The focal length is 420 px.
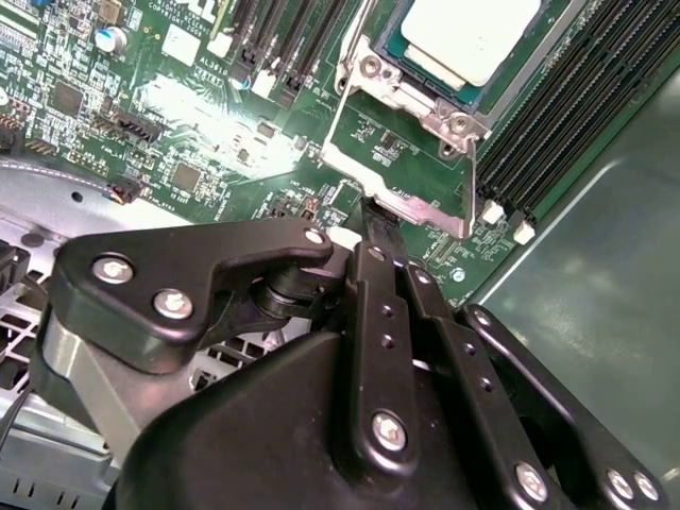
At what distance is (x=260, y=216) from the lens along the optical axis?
0.212 meters

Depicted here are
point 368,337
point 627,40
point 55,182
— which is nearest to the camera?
point 368,337

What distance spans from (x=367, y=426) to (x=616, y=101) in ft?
0.628

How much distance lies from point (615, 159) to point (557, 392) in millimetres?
136

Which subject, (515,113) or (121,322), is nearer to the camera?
(121,322)

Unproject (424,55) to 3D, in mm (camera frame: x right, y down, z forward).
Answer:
(34, -79, 168)

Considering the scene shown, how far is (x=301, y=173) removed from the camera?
0.201 m

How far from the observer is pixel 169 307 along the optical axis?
7.0 centimetres

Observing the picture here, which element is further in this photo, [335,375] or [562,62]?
[562,62]

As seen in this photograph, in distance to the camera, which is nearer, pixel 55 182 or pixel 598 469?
pixel 598 469

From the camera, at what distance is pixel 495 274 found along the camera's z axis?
0.227 metres

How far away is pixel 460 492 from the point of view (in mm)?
69

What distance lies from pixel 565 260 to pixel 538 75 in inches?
3.24

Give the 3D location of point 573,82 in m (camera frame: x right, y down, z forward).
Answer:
(0.101, -0.073, 0.179)

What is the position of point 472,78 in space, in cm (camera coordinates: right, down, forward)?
(5.5, -7.2, 17.2)

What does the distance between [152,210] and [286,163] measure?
82 millimetres

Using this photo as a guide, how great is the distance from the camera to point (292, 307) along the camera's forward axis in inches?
4.43

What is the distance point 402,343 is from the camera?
0.087 metres

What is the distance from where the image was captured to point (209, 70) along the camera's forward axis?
0.178 metres

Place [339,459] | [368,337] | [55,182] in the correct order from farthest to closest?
[55,182] → [368,337] → [339,459]

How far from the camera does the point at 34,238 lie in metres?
0.231

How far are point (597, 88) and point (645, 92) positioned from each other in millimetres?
22

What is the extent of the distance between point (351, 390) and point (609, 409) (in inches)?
4.68
